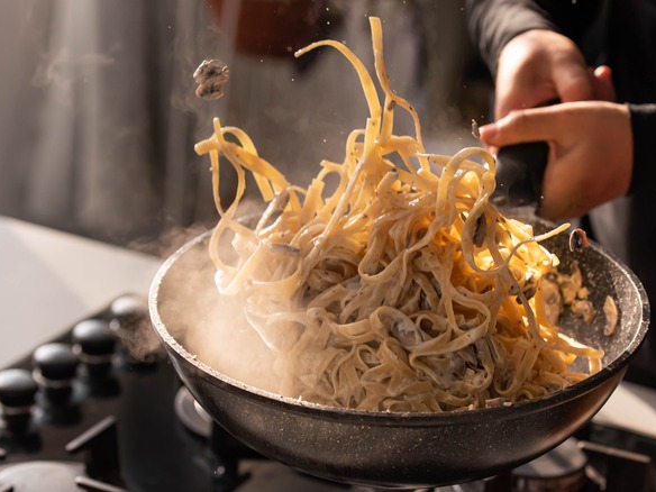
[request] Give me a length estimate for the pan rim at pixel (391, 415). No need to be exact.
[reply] 244 millimeters.
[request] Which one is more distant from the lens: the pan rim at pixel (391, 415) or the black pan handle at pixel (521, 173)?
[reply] The black pan handle.
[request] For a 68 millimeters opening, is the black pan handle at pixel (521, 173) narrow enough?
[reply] Yes.
